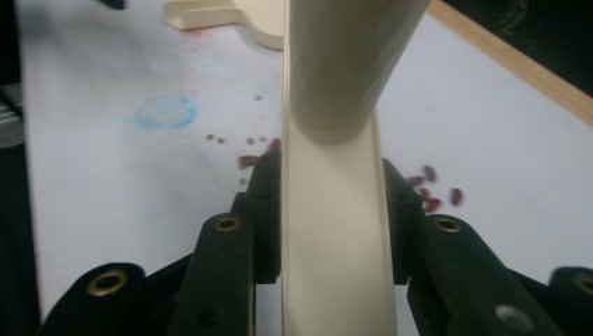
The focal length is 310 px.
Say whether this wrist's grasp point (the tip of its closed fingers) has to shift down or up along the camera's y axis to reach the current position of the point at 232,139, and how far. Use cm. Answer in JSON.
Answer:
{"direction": "up", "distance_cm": 3.1}

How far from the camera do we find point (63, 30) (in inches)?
12.87

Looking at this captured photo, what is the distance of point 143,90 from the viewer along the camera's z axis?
0.285 metres

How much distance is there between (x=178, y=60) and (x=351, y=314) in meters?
0.317

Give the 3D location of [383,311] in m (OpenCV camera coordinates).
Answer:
(0.019, 0.032, 0.067)

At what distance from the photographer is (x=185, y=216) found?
0.698ft

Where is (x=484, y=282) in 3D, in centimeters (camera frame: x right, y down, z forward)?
(3.4, 2.1, 5.4)

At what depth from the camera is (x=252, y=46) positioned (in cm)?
34.3

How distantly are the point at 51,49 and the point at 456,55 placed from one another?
45.6cm

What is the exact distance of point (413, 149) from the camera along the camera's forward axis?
275 mm

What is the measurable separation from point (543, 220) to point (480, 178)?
0.180 ft

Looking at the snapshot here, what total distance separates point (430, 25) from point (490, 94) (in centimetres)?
14.4

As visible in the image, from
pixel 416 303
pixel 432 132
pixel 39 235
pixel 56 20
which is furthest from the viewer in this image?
pixel 56 20

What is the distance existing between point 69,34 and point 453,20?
52.1 cm

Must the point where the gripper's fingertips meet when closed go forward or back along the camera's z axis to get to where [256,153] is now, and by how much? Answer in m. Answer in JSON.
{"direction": "forward", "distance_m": 0.140}

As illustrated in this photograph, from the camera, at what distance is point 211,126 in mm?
265

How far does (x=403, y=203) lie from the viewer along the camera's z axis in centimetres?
8.0

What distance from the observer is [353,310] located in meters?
0.067

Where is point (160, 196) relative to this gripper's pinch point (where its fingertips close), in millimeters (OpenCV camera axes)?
(-107, 14, 107)

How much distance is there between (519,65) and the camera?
41.6 centimetres

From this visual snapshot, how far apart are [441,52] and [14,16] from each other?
1.614 feet

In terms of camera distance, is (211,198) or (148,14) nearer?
(211,198)

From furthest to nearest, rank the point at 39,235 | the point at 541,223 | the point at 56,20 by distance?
1. the point at 56,20
2. the point at 541,223
3. the point at 39,235

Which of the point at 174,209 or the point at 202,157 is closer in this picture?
the point at 174,209

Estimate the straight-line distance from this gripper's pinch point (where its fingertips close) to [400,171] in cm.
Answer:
16.6

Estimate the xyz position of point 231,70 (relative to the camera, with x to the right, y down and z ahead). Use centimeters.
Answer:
(-6.7, -10.0, 31.5)

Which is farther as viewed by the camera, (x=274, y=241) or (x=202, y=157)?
(x=202, y=157)
